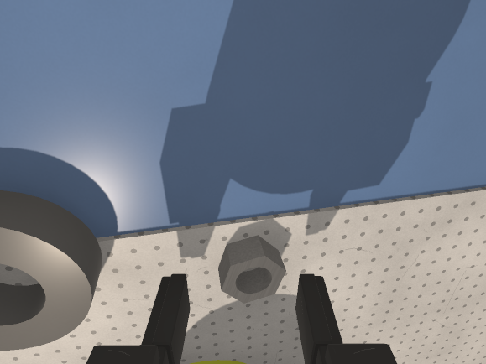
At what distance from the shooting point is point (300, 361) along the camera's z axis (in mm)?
204

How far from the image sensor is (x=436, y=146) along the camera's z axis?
13.7 centimetres

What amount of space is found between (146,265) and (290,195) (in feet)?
0.232

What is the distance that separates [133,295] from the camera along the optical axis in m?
0.148

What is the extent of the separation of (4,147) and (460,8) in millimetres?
162

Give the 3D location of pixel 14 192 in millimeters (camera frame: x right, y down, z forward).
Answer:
(-80, 4, 113)

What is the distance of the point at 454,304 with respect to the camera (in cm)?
20.1

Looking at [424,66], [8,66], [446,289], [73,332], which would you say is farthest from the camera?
[446,289]

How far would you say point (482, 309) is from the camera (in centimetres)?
21.2

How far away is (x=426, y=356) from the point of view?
0.763 ft

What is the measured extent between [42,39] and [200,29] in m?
0.045

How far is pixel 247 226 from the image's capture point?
0.455 feet

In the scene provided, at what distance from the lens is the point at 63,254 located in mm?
107

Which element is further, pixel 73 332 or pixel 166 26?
pixel 73 332

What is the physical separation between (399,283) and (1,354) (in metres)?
0.209

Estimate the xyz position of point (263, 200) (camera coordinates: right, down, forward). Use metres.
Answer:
(0.009, 0.008, 0.136)

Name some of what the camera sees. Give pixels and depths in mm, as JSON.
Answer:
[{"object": "nut", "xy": [255, 278], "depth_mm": 148}]

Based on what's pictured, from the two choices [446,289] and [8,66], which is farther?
[446,289]
